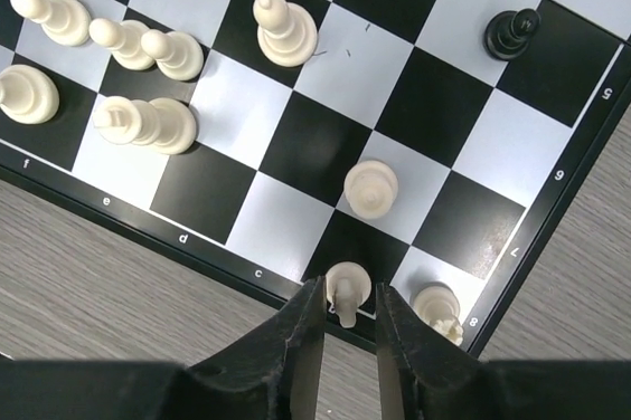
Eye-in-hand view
Query: If the small cream-white plastic pawn near (116, 37) tows the square near (356, 69) behind it, which way is the pair heading in the image, right or left?
Result: left
Query: Suppose a fan blew on the white pawn near (65, 19) from the side that faces away from the centre of the picture. Which way would it get pushed, right or left?
Result: right
Query: With a horizontal ruler's zero at the left edge of the photo, which has the smaller reading, the square near (356, 69) or the small cream-white plastic pawn near (116, 37)?
Result: the small cream-white plastic pawn
Query: In a 1x2 grid whose cells are indexed by decreasing x, which cell contains the white pawn near (65, 19), column 1 or column 0?
Result: column 1
Query: Would a person facing the camera need to reach to their left to get the black-and-white checkered chessboard near (484, 140)?
Result: yes
